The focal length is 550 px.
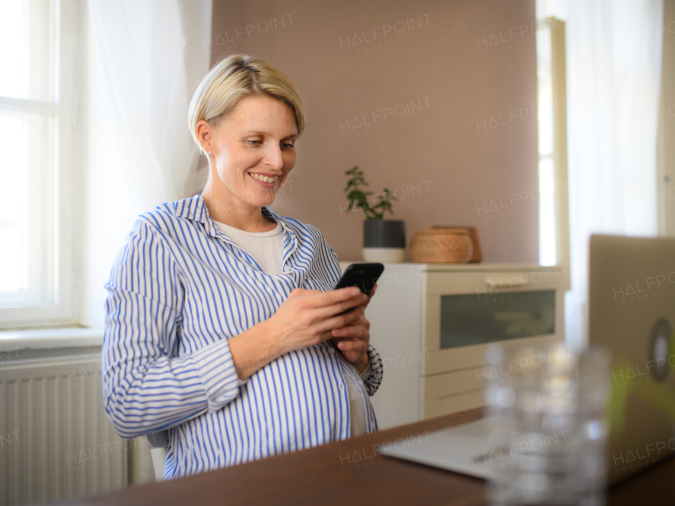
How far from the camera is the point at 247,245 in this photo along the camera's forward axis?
4.26 ft

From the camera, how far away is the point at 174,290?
1.09m

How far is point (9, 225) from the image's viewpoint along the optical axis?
1.87 metres

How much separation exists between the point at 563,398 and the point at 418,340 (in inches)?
63.5

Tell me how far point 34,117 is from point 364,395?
1562 millimetres

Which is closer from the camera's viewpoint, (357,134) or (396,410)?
(396,410)

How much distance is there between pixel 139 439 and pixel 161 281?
96 centimetres

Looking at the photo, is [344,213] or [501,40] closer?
[344,213]

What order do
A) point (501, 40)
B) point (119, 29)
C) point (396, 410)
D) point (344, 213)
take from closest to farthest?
1. point (119, 29)
2. point (396, 410)
3. point (344, 213)
4. point (501, 40)

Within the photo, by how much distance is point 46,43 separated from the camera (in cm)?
193

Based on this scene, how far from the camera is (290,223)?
4.74 feet

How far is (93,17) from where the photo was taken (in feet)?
5.68

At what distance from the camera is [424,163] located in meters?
2.92

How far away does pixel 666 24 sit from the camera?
4092 mm

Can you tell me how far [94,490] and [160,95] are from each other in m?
1.28

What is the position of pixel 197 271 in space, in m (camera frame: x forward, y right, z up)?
(1.13, -0.29, -0.04)

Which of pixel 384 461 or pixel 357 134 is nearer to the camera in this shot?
pixel 384 461

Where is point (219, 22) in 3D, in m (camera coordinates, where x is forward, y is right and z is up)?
(2.12, -0.46, 0.89)

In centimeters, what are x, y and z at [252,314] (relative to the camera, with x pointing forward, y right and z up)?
(114, -18, -13)

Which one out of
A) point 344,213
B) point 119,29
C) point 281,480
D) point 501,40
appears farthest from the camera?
point 501,40

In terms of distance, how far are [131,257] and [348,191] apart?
63.6 inches

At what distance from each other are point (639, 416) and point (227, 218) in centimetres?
97

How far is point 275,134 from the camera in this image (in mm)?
1296
